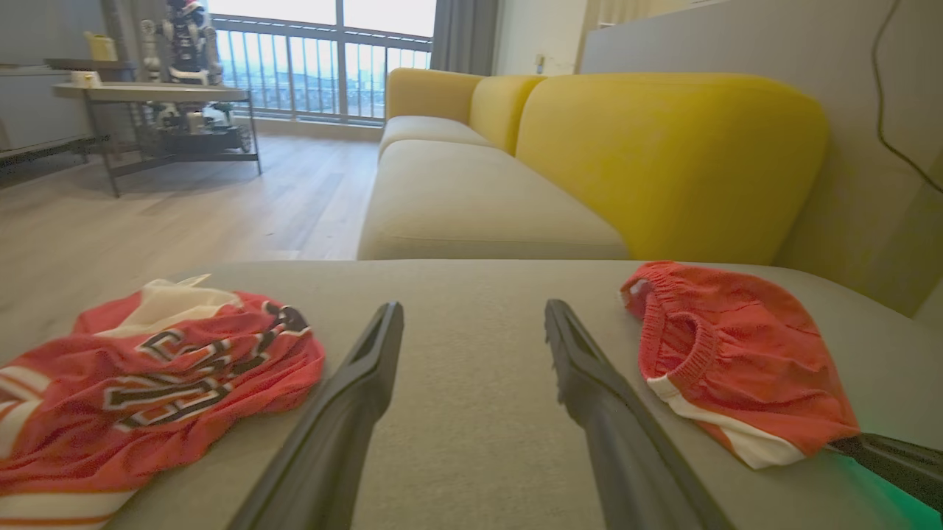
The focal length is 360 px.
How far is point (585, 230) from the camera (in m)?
0.767
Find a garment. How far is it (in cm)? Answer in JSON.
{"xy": [734, 359], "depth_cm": 26.7}
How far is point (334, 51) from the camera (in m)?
3.362
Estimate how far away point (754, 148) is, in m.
0.653
